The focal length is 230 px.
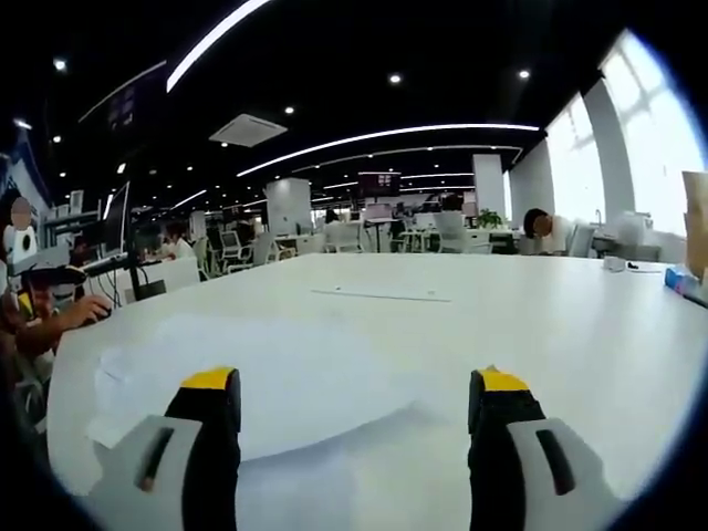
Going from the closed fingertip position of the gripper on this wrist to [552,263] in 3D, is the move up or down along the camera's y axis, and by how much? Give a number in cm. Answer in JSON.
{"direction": "up", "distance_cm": 7.4}

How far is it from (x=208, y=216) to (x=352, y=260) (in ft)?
18.625

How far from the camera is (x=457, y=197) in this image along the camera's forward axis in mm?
5246

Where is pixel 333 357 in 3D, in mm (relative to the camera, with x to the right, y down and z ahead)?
(-24, 99, 247)

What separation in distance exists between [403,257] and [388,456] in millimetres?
842

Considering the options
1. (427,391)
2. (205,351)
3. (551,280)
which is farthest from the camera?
(551,280)

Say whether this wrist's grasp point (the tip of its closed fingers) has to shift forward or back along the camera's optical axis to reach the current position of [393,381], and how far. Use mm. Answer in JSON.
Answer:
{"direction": "forward", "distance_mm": 70}

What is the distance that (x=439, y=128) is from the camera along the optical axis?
3.449 m

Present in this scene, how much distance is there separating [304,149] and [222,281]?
4.295 meters

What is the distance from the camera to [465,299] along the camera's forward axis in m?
0.391

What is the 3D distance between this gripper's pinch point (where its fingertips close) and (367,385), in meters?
0.085

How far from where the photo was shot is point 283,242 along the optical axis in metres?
3.827

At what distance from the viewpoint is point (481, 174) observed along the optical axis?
4.599 m

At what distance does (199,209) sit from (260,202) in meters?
1.745

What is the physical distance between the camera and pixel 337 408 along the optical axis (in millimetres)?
166

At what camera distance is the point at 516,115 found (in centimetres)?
270.3

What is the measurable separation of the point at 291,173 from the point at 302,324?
5911mm

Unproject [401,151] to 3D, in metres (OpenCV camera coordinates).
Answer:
(1.057, -2.697, 4.767)

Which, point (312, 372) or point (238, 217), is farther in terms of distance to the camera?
point (238, 217)

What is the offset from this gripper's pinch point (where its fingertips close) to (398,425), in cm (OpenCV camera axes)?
(2.1, 6.0, 1.4)

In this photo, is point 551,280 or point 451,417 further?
point 551,280

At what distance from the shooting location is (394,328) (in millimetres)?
311

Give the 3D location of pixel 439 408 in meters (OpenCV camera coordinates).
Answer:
(0.068, 0.112, 0.153)

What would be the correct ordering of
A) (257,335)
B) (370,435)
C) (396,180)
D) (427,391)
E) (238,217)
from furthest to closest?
(238,217)
(396,180)
(257,335)
(427,391)
(370,435)

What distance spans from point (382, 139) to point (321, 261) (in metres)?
4.428

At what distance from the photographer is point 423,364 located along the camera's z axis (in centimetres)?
21.9

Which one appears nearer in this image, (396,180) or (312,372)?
(312,372)
